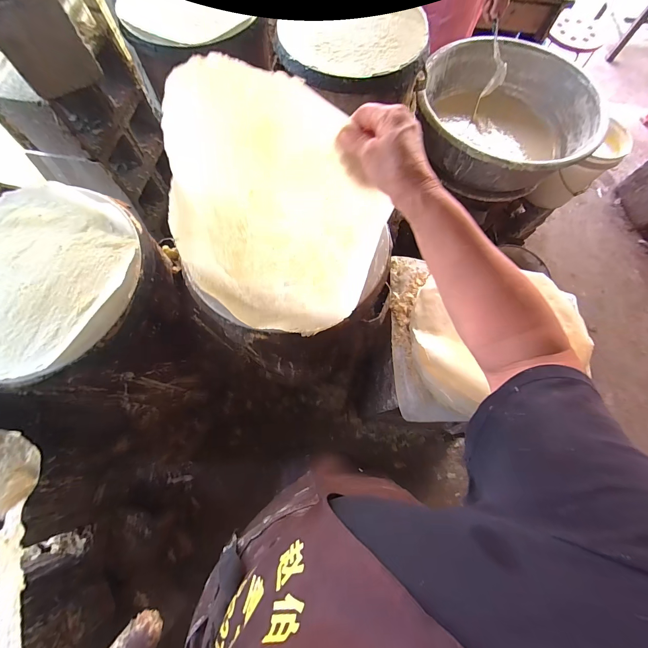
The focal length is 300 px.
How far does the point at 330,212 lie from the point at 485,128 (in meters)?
1.055

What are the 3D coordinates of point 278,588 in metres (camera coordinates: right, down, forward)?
(-0.038, 0.219, 0.249)

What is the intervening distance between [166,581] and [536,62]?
7.279ft

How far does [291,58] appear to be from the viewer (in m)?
0.728

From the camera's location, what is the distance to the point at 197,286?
0.513 m

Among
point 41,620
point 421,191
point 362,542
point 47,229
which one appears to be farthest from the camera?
point 41,620

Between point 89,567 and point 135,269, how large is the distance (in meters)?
0.965

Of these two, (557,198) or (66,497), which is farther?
(557,198)

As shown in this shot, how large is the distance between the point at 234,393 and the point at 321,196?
3.203 feet

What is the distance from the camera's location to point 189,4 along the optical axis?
2.680ft

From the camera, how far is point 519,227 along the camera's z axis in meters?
1.418

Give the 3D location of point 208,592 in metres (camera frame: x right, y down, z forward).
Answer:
(-0.154, 0.357, 0.399)

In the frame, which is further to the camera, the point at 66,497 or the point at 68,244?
the point at 66,497

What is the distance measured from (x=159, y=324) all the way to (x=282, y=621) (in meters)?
0.539

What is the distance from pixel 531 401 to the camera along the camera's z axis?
24.5 centimetres

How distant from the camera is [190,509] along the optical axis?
3.874 ft

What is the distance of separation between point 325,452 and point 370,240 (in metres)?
1.094

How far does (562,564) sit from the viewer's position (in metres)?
0.157

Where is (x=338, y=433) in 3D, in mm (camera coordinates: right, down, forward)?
(62, 462, 1271)

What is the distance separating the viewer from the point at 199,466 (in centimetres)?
123.9

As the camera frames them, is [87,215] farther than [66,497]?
No

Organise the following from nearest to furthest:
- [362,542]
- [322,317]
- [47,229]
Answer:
[362,542] < [322,317] < [47,229]

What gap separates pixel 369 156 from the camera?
292mm
